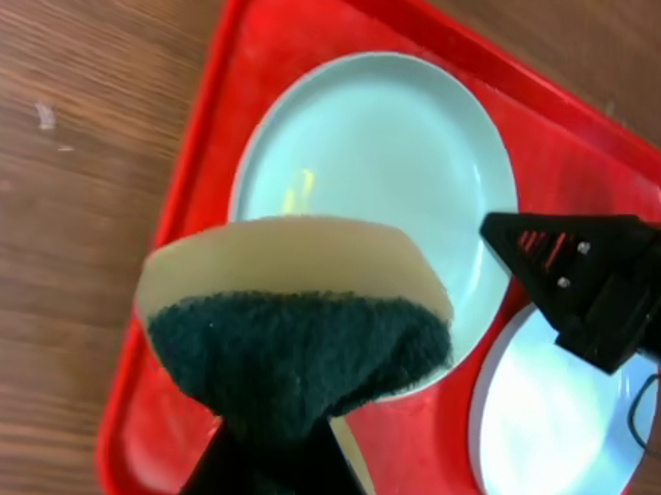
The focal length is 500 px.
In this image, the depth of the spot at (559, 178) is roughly 0.36 metres.
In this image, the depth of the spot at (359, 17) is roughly 0.27 metres.
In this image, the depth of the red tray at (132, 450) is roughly 0.23 metres.
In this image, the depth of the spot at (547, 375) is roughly 0.37 metres.
